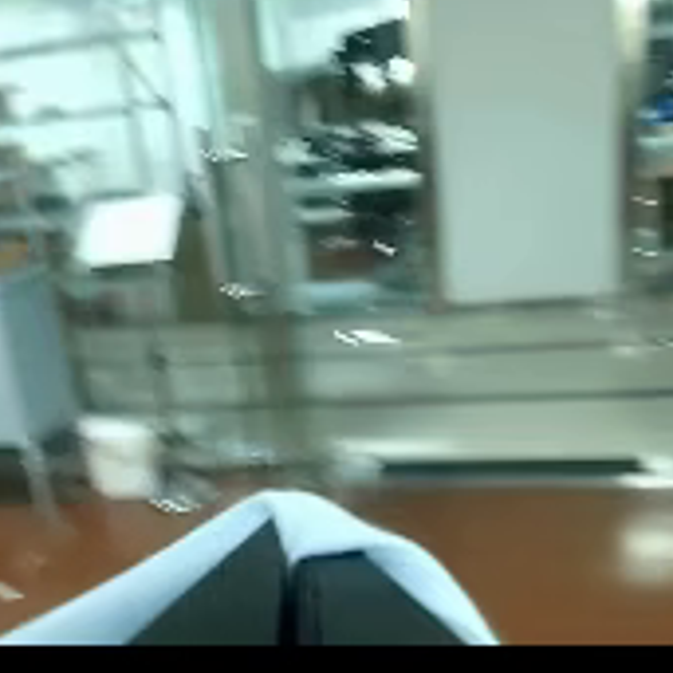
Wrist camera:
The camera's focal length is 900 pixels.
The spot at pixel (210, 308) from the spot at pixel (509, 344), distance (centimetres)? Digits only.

92.3

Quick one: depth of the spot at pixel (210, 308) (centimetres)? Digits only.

267.8

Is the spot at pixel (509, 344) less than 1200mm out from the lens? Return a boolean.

False

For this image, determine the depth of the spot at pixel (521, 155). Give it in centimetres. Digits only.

253.9

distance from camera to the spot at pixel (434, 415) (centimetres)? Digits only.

285.4

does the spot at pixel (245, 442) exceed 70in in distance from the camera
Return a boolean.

True

